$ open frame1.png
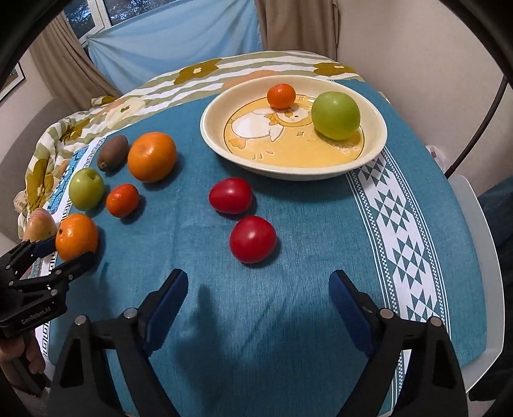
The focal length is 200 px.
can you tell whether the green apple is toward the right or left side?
Right.
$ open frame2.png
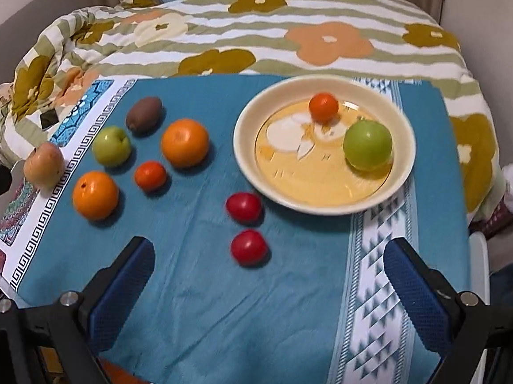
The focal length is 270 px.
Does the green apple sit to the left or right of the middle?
Left.
